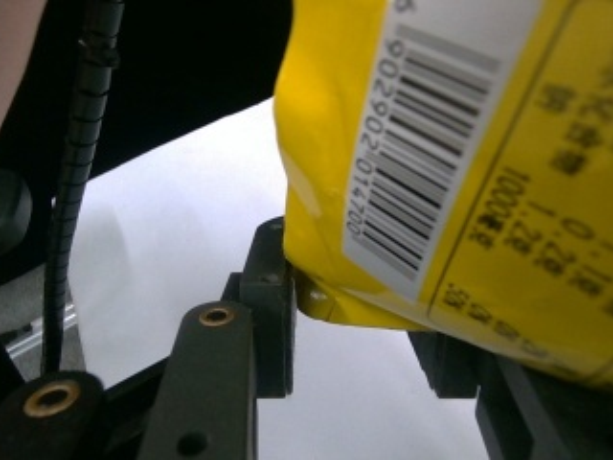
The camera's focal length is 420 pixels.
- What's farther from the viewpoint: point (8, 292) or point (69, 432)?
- point (8, 292)
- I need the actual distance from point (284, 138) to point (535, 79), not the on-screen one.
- approx. 37 millimetres
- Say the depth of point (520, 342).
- approx. 56 millimetres
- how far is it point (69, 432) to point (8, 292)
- approx. 1375 millimetres
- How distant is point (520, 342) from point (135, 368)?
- approx. 237 millimetres
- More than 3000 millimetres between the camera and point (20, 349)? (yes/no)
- no
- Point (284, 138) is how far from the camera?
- approx. 68 millimetres
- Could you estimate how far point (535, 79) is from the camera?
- approx. 42 millimetres
